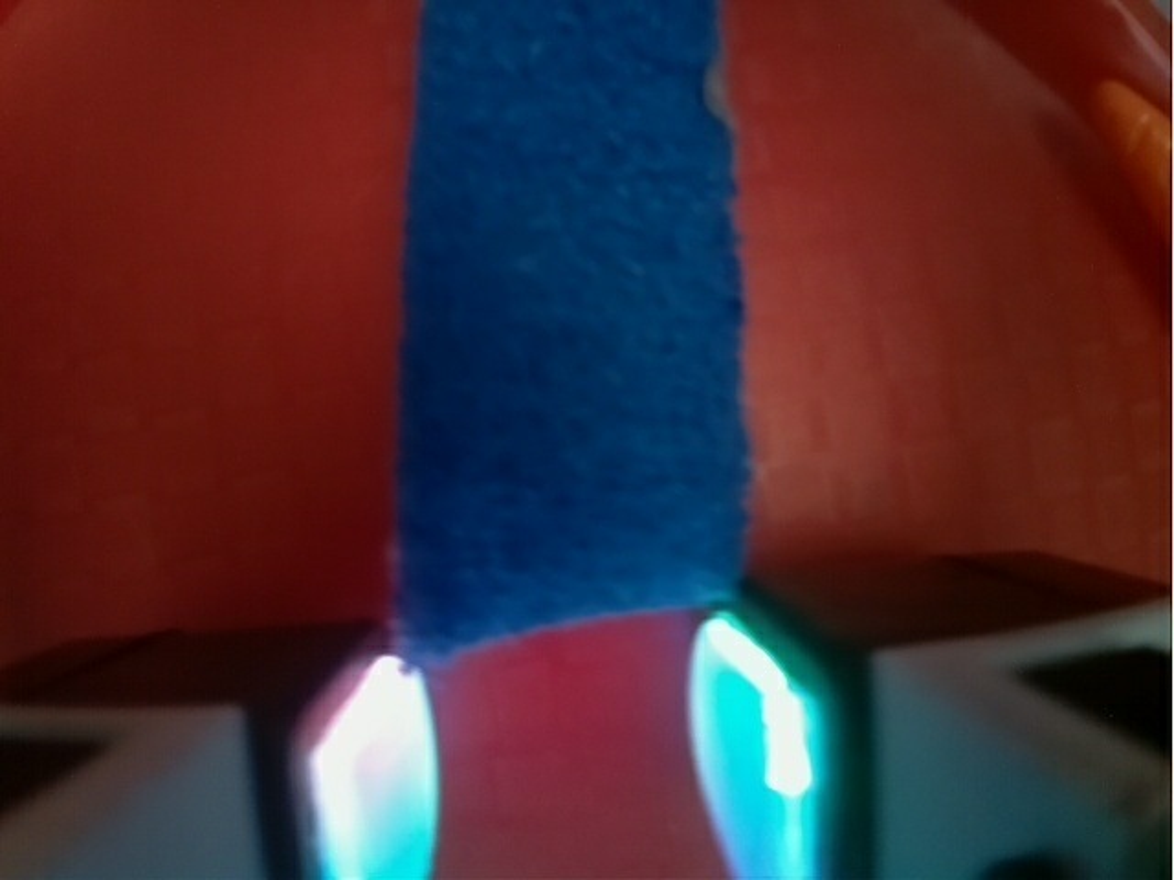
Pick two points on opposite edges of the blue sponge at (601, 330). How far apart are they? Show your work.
True span ≈ 4.1 cm
Opposite edges: (406, 330), (740, 330)
Span in pixels = 740 − 406 = 334 px
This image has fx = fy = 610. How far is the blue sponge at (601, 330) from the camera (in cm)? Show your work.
Distance from the camera = focal length × true span / span in pixels = 610 × 4.1 / 334 = 7.5 cm
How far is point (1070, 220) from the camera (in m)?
0.074
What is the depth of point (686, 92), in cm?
7.4
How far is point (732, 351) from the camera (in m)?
0.074
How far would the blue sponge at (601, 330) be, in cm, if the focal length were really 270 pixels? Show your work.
Distance from the camera = focal length × true span / span in pixels = 270 × 4.1 / 334 = 3.3 cm
